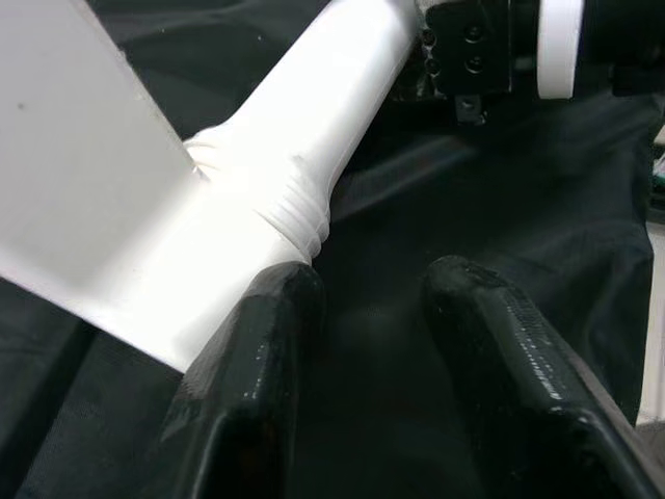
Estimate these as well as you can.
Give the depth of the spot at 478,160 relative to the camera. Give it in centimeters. 15.3 cm
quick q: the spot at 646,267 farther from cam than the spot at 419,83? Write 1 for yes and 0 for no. 0
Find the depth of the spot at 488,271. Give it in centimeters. 8.0 cm
